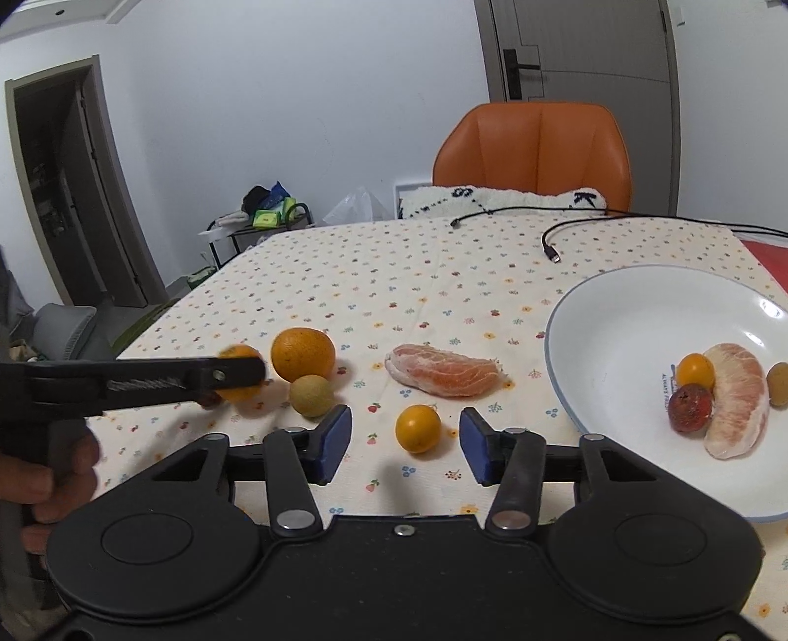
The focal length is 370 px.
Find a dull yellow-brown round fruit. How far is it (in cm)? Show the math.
Location: (310, 392)
Opposite edges: (306, 375), (316, 416)
Apparent size = sqrt((316 - 306)^2 + (416 - 375)^2) = 42 px
Real size ≈ 2.6 cm
Depth = focal length * real size / apparent size = 370 * 2.6 / 42 = 22.9 cm
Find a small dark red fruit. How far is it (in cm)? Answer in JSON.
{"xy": [690, 408], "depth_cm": 14.0}
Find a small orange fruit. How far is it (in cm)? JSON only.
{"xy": [696, 368], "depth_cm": 15.8}
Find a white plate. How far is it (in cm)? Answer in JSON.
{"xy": [619, 332], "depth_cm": 21.7}
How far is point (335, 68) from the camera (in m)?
1.431
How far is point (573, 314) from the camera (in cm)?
21.0
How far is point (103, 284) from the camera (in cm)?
260.9
